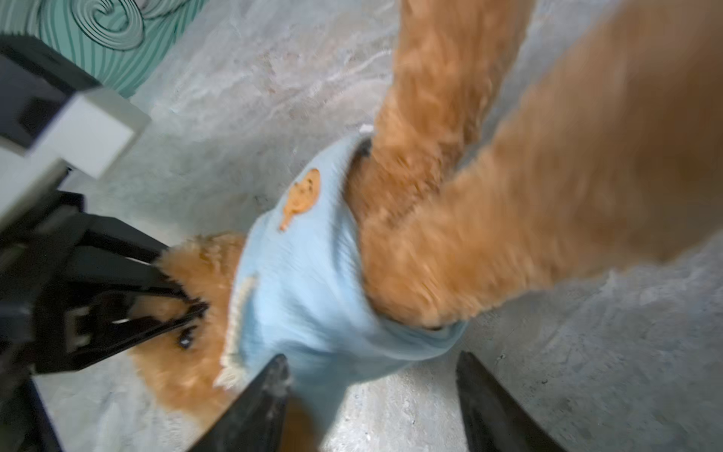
camera range to the point at <100, 410>:
25.0 cm
spatial distance the point at <566, 347> to the point at <254, 424>:
17.4 cm
the point at <254, 424> distance from viewpoint:
6.8 cm
the point at <493, 338> depth from viewpoint:
16.8 cm
distance between the point at <493, 338> and the point at <100, 410>:
37.2 cm
